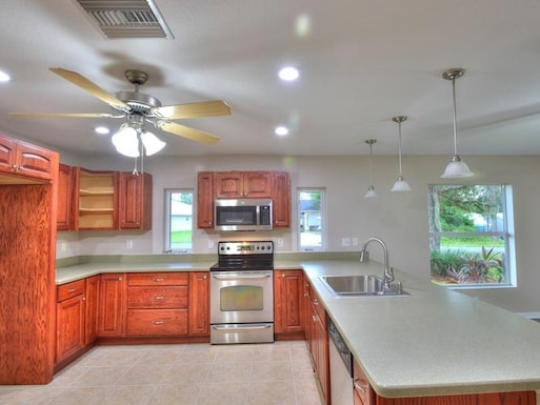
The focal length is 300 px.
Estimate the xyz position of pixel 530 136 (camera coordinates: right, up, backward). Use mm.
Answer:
(2918, 743, -3242)

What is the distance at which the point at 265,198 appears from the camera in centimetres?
394

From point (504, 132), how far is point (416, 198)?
1.39 metres

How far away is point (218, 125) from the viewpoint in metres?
2.90

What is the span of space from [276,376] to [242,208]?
1.94 m

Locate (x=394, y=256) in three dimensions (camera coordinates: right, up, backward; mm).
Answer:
(1752, -754, -4151)

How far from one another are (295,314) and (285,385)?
105 cm

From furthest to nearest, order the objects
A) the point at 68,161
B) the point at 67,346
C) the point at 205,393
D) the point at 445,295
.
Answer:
the point at 68,161
the point at 67,346
the point at 205,393
the point at 445,295

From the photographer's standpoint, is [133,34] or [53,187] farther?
[53,187]

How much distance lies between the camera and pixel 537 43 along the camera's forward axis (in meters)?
1.52

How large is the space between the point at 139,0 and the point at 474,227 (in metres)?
4.88

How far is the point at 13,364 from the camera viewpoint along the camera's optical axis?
2.71 meters

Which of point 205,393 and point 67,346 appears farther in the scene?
point 67,346

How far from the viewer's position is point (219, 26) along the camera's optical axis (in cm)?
141

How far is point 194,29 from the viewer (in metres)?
1.44

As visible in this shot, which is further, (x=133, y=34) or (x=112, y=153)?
(x=112, y=153)

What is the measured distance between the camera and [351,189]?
4234 millimetres

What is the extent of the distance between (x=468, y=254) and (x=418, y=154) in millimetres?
1694

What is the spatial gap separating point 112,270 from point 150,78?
8.22 ft

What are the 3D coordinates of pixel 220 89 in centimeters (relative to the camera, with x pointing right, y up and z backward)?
(-33, 77, -208)

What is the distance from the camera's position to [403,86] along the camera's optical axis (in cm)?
204

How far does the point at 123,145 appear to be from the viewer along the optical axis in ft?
6.27

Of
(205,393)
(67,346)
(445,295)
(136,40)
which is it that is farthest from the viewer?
(67,346)
